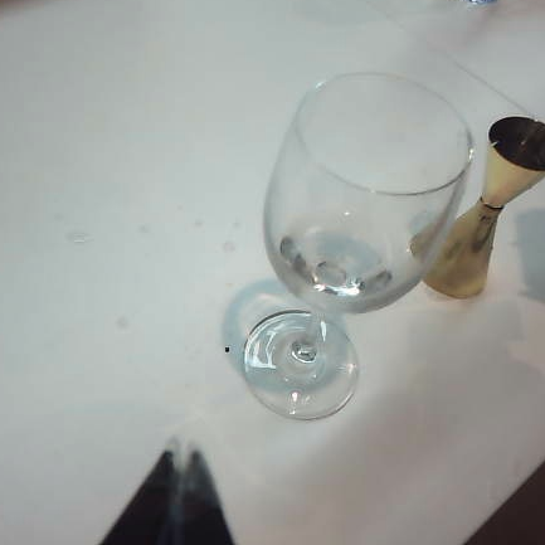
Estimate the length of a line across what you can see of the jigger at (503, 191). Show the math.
Physical size: about 13.1 cm
Opposite edges: (452, 296), (538, 122)
Size in the image = sqrt((538 - 452)^2 + (296 - 122)^2) = 194 px
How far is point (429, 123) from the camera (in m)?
0.24
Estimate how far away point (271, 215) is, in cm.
25.9
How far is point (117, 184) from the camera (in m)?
0.45
